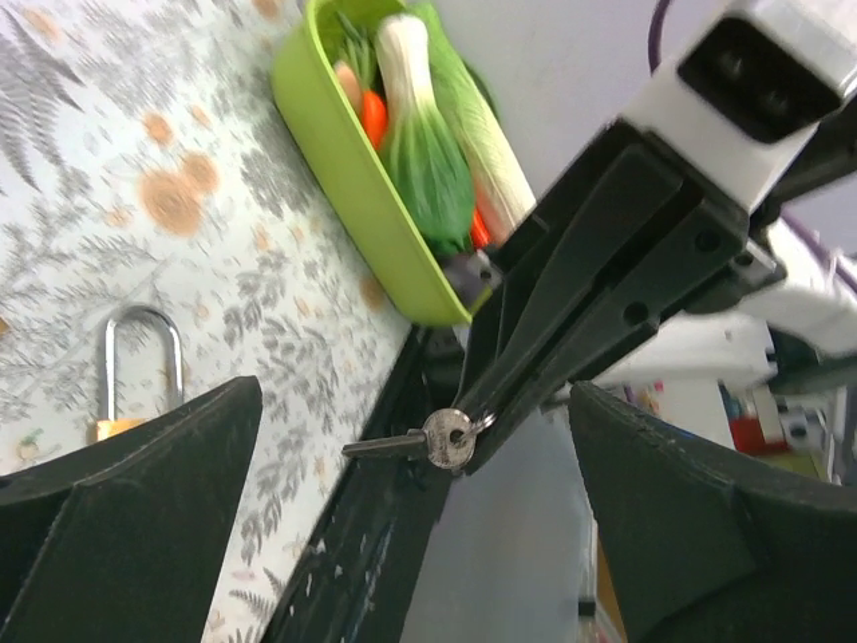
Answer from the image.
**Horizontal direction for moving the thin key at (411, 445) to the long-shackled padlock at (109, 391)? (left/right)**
Left.

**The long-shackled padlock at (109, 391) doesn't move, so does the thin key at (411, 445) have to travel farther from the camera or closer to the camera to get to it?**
Farther.

